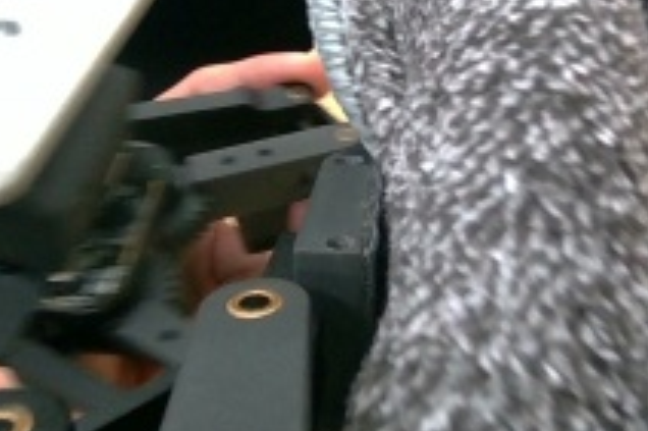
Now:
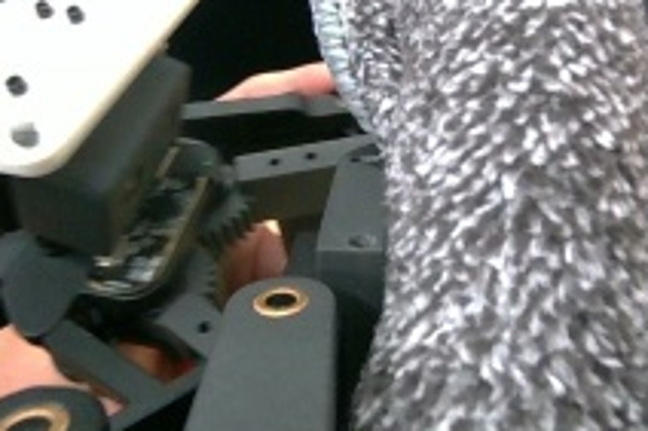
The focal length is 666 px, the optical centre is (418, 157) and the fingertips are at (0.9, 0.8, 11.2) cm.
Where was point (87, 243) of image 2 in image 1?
[38, 258]
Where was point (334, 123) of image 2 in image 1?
[287, 117]
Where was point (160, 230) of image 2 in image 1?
[114, 239]
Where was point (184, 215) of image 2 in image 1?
[139, 222]
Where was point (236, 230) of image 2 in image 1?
[193, 231]
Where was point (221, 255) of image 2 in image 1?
[178, 257]
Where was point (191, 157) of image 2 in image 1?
[141, 161]
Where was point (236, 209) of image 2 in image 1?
[192, 211]
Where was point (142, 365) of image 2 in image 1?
[103, 373]
